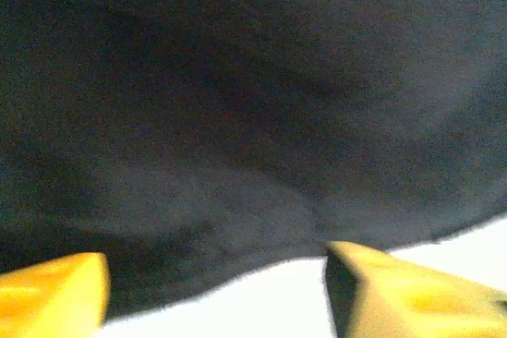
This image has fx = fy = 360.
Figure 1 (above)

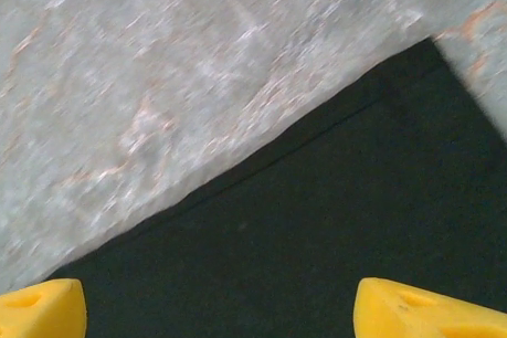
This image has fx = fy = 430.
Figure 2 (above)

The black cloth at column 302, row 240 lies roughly 9.3 centimetres from the fingertips.
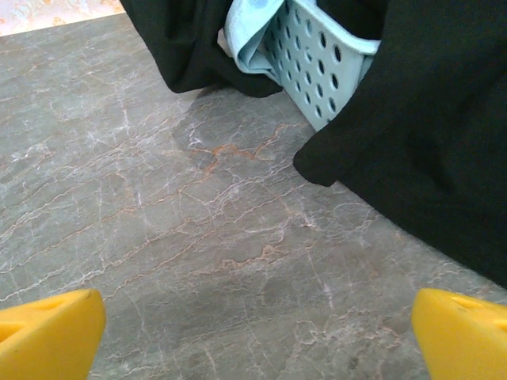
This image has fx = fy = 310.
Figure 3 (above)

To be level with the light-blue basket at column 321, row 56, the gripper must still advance 10.2 centimetres.
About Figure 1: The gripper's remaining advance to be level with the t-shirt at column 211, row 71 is 3.5 centimetres.
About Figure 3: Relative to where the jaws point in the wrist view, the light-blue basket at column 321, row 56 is 6.4 centimetres up.
